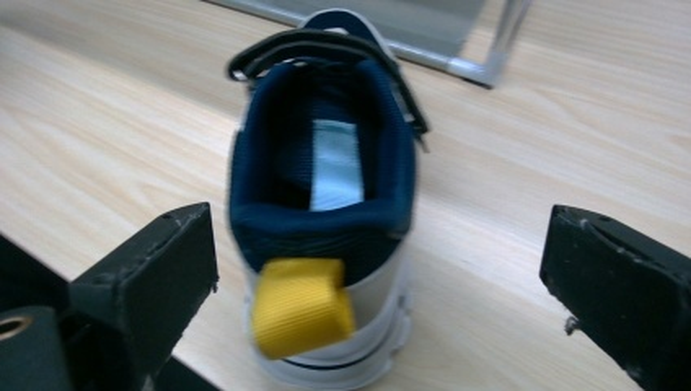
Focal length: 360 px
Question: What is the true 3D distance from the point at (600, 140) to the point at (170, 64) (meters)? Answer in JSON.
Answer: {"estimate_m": 0.320}

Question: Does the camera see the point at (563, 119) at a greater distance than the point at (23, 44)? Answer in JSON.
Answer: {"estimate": false}

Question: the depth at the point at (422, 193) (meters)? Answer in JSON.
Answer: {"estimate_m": 0.214}

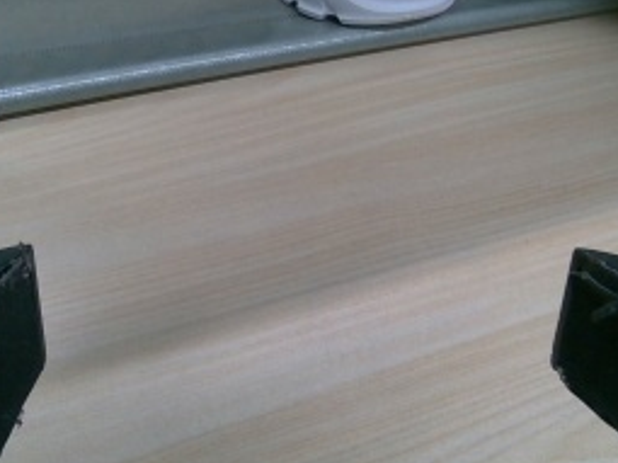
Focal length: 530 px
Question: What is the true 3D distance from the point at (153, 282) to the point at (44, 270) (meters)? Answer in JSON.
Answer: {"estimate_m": 0.034}

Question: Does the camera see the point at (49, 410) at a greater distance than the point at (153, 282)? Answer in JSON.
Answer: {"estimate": false}

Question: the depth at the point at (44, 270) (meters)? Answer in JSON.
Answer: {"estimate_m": 0.157}

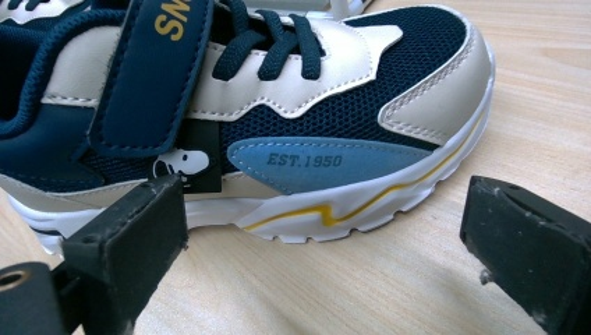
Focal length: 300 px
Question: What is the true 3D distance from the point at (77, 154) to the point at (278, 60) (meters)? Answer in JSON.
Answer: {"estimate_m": 0.068}

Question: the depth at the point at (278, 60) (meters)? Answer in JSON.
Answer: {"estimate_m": 0.100}

